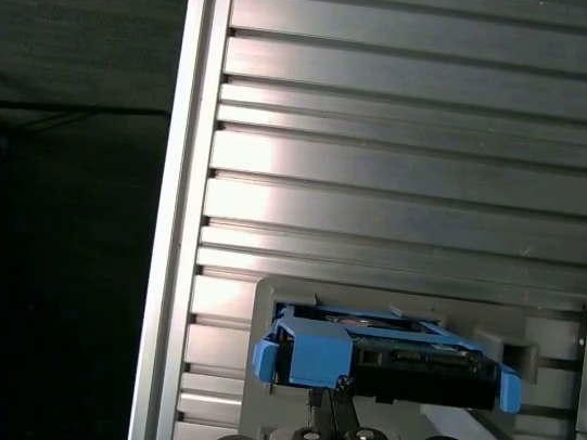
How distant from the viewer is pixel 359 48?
35.7 cm

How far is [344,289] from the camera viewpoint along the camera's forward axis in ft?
1.108

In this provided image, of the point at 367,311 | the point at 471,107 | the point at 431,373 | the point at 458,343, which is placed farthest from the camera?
the point at 471,107

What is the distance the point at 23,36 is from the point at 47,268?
0.655 m

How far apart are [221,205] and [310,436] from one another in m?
0.259

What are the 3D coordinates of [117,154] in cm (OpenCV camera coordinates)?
(-47.5, -17.7, 117.5)

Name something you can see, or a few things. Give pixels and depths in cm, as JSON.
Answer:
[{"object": "disk", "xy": [391, 351], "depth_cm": 19.0}]

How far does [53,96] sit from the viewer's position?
120.8cm

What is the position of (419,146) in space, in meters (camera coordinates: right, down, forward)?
(0.103, -0.060, 0.351)

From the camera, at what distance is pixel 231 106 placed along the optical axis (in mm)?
358

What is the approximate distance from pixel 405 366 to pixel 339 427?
0.242ft

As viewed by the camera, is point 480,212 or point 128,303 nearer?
point 480,212

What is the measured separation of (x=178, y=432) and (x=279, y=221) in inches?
7.40

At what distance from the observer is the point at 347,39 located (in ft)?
1.174

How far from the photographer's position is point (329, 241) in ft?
1.141

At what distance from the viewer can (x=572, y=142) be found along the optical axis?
0.349 meters

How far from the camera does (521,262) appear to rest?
0.343 m
